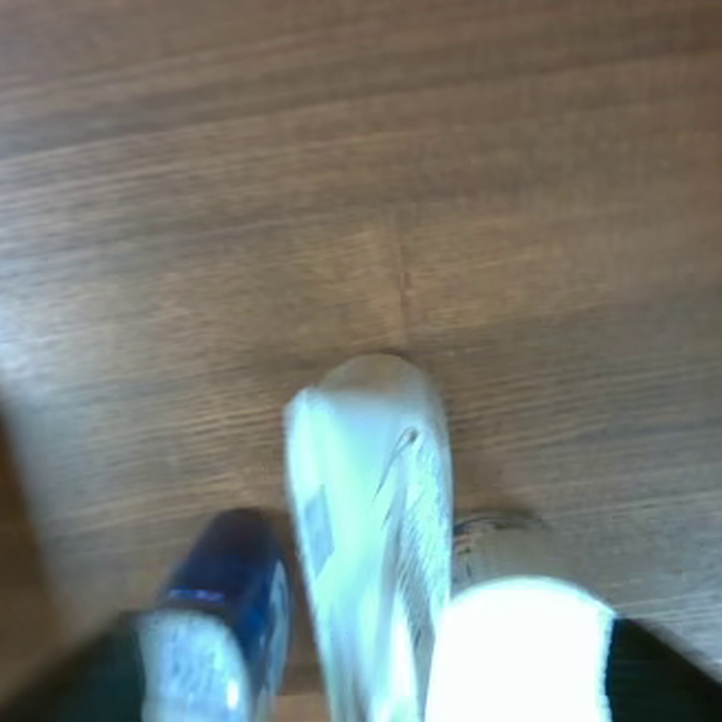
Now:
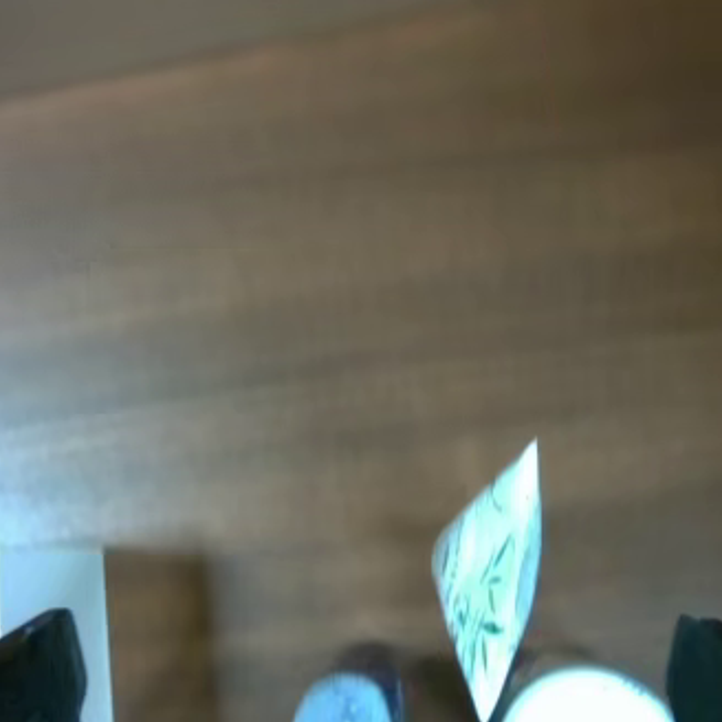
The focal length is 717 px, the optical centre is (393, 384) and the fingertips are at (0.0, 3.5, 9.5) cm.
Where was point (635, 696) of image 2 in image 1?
[578, 602]
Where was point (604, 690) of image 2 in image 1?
[549, 601]
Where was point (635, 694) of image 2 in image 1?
[578, 600]
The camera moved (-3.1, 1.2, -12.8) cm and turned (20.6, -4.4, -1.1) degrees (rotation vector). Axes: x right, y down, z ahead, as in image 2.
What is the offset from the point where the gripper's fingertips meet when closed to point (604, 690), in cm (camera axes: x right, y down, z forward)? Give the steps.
Same point in image 1: (549, 601)
Lens distortion: small
Without the rotation = (549, 601) rotated by (-20.6, 4.4, 1.1) degrees = (640, 948)
Parallax in y = 948 − 690 = 258 px
Pixels from centre = 948 − 384 = 564 px
Depth = (focal length × move down − pixels from centre × move ahead) ÷ parallax = (717 × 1.2 − 564 × (-12.8)) ÷ 258 = (860.4 − (-7219.2)) ÷ 258 = 8079.6 ÷ 258 = 31.3 cm
Right of the camera = (x − centre x) × depth ÷ focal length = (604 − 393) × 31.3 ÷ 717 = 9.2 cm
Down from the camera = (y − centre y) × depth ÷ focal length = (690 − 384) × 31.3 ÷ 717 = 13.4 cm
From the fingertips = (right, down, depth) − fingertips = (9.2, 13.4, 31.3) − (0.0, 3.5, 9.5) = (9.2, 9.9, 21.8) cm
Is that point where the fingertips would close? no
